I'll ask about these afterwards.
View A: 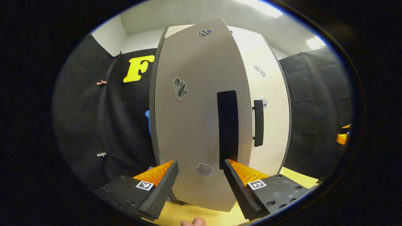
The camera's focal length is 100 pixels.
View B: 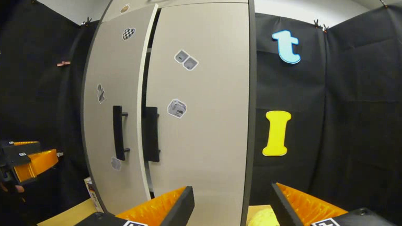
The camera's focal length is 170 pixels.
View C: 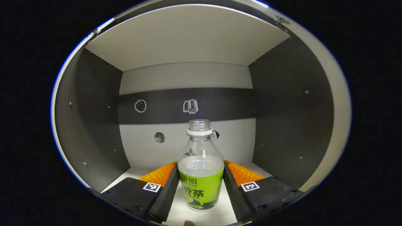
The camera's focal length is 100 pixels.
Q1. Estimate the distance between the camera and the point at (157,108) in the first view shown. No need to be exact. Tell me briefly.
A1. 0.26 m, roughly.

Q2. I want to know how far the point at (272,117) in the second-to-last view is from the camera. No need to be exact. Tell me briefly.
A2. Its depth is about 0.93 m.

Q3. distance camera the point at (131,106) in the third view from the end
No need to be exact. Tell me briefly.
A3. Approximately 0.66 m.

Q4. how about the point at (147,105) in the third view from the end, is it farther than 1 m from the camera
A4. no

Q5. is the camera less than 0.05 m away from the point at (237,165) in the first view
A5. no

